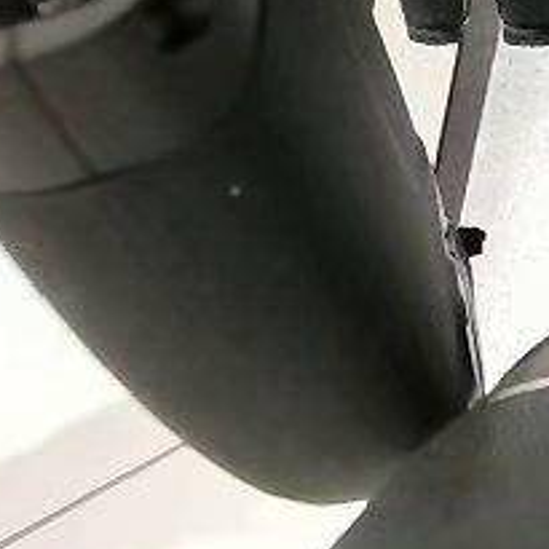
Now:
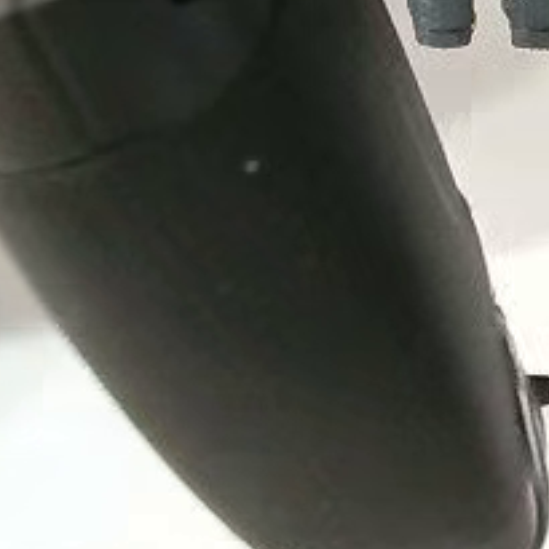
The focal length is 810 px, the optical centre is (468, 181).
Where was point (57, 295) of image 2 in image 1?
on the gripper
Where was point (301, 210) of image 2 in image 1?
on the gripper
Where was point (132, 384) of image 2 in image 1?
on the gripper
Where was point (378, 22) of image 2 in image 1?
on the gripper
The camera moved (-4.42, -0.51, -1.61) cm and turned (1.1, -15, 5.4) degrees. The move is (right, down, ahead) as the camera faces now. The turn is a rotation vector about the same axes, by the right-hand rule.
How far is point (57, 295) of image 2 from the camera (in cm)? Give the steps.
Same point in image 1: it moves with the camera, so can't triangulate
Depth ~ 6.0 cm
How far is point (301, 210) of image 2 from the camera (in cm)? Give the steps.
Same point in image 1: it moves with the camera, so can't triangulate
Depth ~ 5.8 cm
